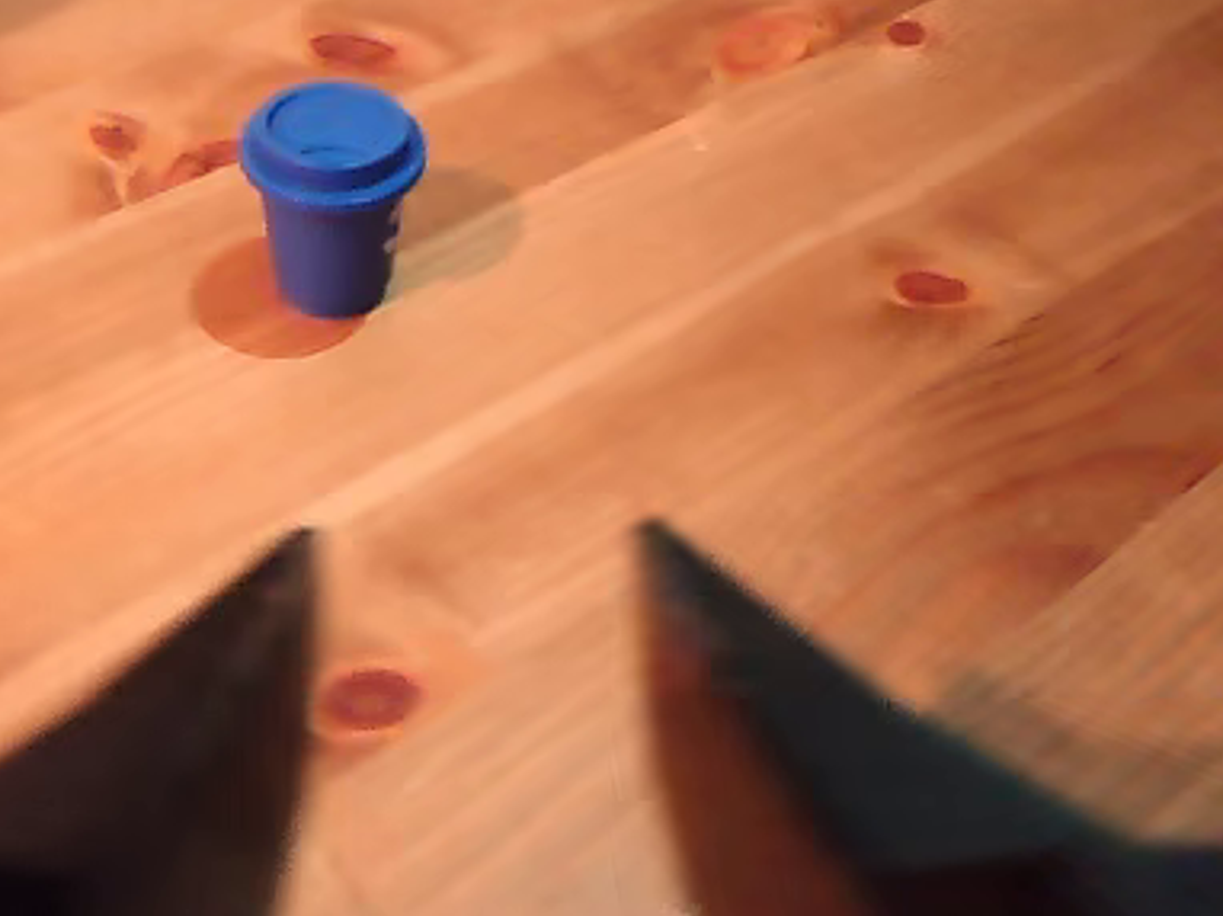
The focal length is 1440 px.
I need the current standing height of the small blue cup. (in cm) about 4.3 centimeters
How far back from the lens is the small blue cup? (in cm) about 27.2 centimeters
